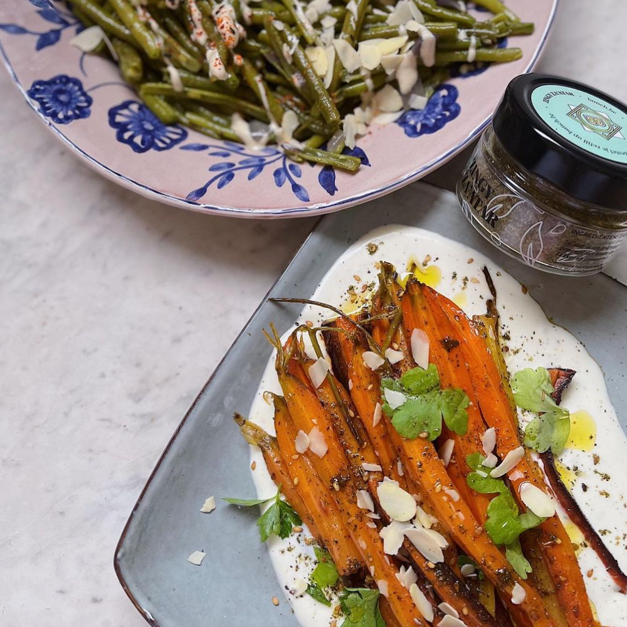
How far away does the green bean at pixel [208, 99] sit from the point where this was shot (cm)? Somewhere near 48.6 cm.
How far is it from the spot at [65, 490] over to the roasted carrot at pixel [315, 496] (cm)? 13.4 cm or so.
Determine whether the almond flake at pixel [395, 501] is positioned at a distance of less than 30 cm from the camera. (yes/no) No
